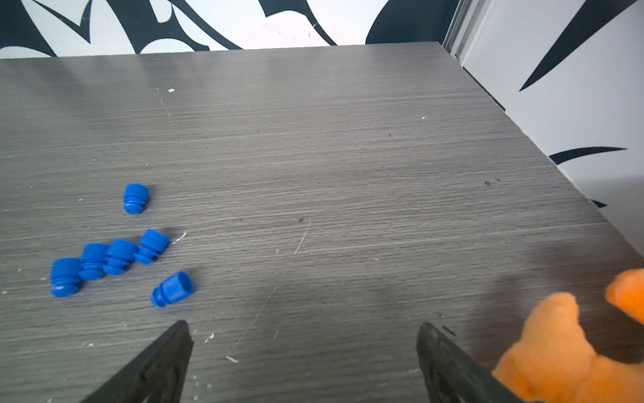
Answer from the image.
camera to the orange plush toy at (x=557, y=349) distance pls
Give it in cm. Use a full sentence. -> The camera is separated from the orange plush toy at (x=557, y=349) by 9.4 cm.
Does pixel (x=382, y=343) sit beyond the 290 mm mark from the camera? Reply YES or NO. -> NO
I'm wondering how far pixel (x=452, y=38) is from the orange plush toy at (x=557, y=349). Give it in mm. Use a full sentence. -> Taking depth into account, the orange plush toy at (x=557, y=349) and pixel (x=452, y=38) are 469 mm apart.
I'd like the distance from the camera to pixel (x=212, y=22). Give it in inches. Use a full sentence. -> Pixel (x=212, y=22) appears at a camera distance of 14.5 in.
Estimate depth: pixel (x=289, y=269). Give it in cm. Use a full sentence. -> The z-distance from the camera to pixel (x=289, y=269) is 15.7 cm.
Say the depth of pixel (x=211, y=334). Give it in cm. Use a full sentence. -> Seen from the camera, pixel (x=211, y=334) lies at a depth of 13.4 cm.
